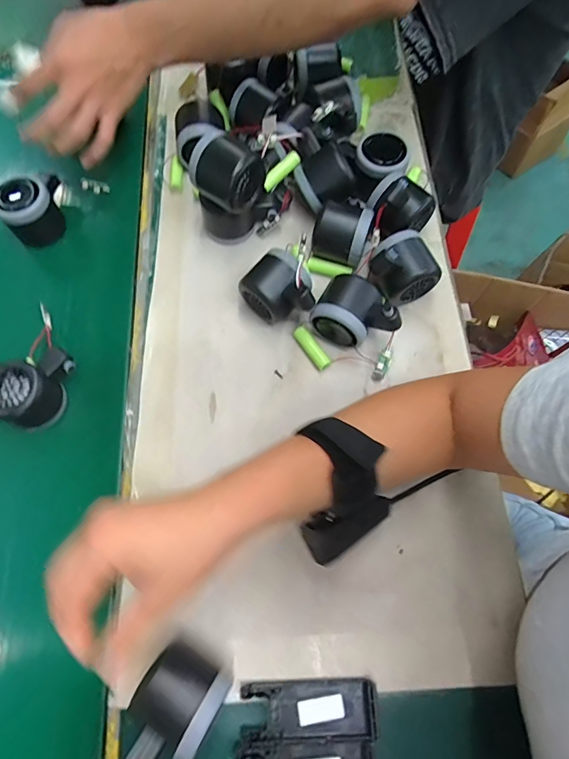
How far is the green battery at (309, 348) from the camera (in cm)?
43.5
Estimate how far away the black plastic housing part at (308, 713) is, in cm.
32.9
